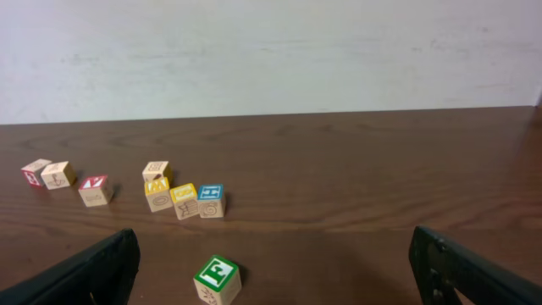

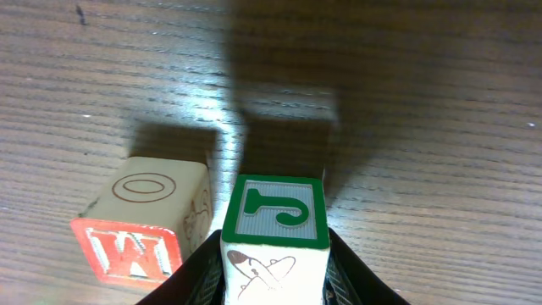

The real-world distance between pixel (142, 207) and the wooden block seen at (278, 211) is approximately 4 centimetres.
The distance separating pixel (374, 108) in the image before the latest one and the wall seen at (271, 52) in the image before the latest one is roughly 25 centimetres.
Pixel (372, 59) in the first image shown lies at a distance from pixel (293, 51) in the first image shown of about 16 centimetres.
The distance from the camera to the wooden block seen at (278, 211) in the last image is 8 centimetres.
